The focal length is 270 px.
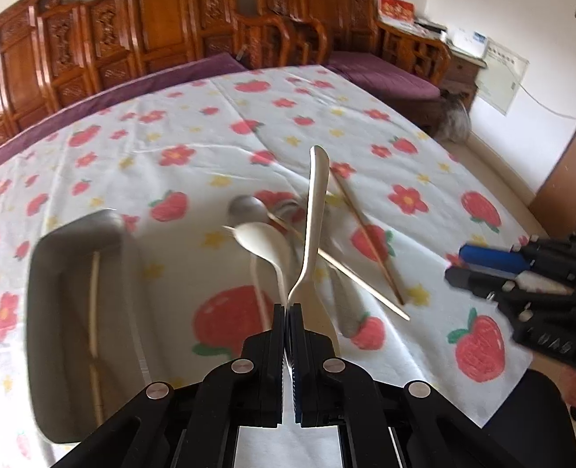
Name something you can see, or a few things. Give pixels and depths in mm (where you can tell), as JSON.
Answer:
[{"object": "grey rectangular metal tray", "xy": [62, 297], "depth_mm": 215}, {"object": "cream plastic spoon", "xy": [315, 212]}, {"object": "strawberry-print tablecloth", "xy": [182, 128], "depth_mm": 416}]

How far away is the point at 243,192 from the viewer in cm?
32.3

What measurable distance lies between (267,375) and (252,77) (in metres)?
0.659

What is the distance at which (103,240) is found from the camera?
9.68 inches

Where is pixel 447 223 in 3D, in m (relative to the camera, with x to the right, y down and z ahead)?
(0.210, -0.016, 0.316)

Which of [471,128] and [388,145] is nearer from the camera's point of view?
[388,145]

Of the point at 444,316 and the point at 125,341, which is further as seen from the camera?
the point at 444,316

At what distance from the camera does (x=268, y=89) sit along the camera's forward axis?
1.736 ft

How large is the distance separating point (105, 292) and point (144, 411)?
0.228m

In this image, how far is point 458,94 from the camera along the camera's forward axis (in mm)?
1254

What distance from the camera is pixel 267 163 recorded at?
36.2 cm

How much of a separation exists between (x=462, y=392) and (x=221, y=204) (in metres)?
0.326

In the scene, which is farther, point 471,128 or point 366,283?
point 471,128

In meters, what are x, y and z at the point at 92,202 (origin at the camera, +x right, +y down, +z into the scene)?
(-0.268, -0.045, 0.304)

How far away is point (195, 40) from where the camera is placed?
0.935 meters

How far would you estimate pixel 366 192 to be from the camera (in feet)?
1.109

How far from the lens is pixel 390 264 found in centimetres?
27.1

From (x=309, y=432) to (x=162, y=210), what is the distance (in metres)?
0.277
